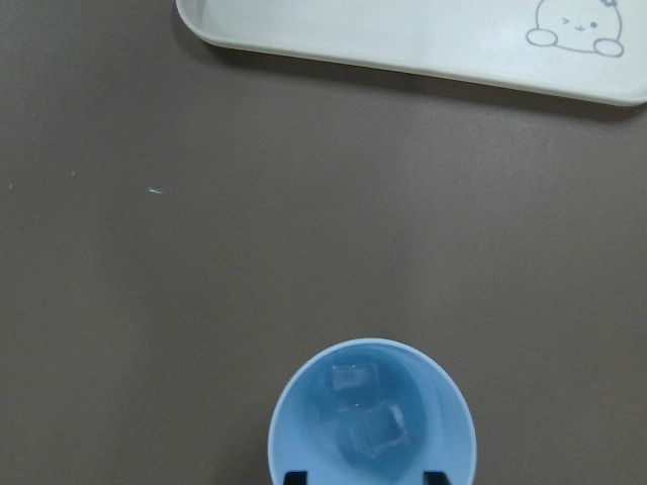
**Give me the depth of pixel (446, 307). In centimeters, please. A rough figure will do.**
26 cm

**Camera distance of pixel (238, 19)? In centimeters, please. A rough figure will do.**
30 cm

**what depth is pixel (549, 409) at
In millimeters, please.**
251 mm

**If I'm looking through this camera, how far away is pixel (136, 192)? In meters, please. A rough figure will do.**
0.28 m

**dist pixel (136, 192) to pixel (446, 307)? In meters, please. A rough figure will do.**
0.19 m

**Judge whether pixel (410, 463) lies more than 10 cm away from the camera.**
yes

